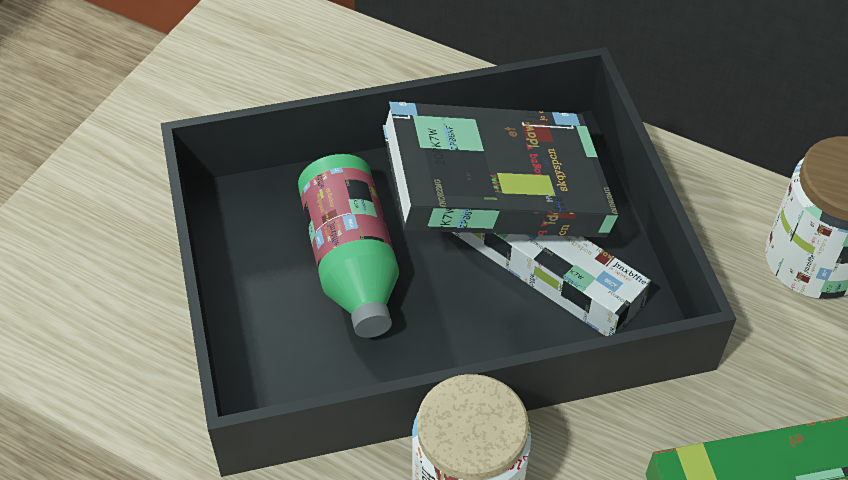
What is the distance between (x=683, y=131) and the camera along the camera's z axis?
1468 millimetres

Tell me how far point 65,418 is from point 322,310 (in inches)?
8.63

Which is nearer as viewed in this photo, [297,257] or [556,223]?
[556,223]

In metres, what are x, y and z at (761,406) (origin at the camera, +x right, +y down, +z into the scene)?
(0.266, 0.131, 0.949)

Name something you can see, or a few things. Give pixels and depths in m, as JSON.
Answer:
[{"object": "book", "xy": [496, 171], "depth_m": 0.957}]

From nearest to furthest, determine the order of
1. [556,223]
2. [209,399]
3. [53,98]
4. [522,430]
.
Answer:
[522,430] → [209,399] → [556,223] → [53,98]

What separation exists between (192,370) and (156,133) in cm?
26.2

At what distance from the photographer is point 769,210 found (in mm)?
1068

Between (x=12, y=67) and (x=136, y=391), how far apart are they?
4.267 feet

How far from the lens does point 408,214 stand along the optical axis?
91.6cm

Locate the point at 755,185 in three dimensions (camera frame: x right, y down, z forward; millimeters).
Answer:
(299, -49, 1085)

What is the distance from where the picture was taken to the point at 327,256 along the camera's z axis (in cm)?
96.4

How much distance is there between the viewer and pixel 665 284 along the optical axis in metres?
1.015

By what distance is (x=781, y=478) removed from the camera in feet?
2.854

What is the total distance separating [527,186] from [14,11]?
1.512m

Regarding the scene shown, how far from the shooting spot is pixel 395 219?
1.054m

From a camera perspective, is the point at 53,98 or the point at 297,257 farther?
the point at 53,98

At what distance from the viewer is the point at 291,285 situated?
3.317 feet
